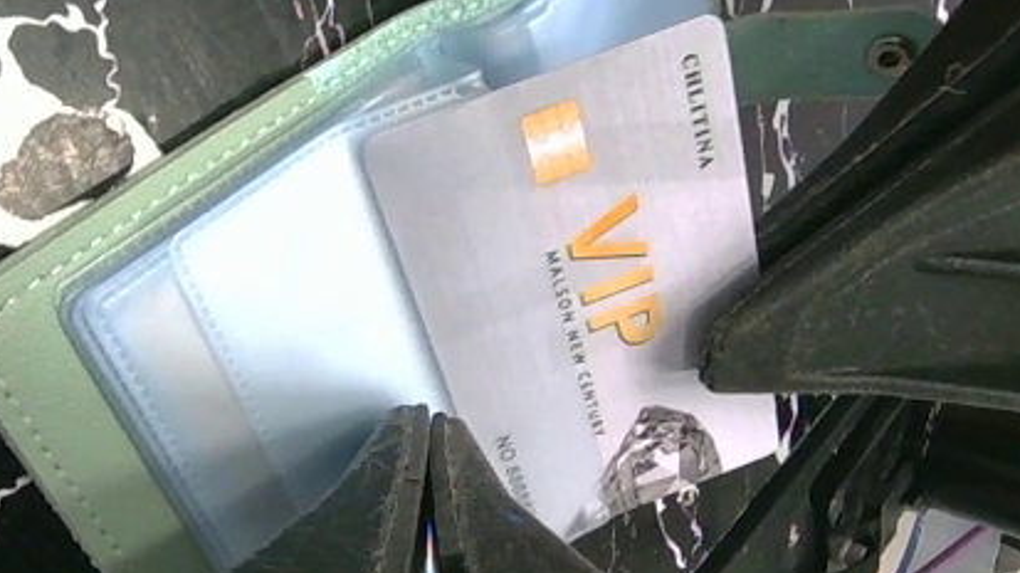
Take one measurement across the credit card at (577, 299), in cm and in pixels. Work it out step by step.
Real size ≈ 5.3 cm
Opposite edges: (434, 350), (753, 238)
Size in pixels = √((753 − 434)² + (350 − 238)²) = 338 px
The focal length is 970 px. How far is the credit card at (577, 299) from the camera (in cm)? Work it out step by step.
Depth = focal length × real size / size in pixels = 970 × 5.3 / 338 = 15.2 cm
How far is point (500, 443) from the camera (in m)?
0.159
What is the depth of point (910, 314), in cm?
14.9
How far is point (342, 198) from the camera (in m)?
0.133
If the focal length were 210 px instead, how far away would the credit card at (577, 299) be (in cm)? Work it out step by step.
Depth = focal length × real size / size in pixels = 210 × 5.3 / 338 = 3.3 cm
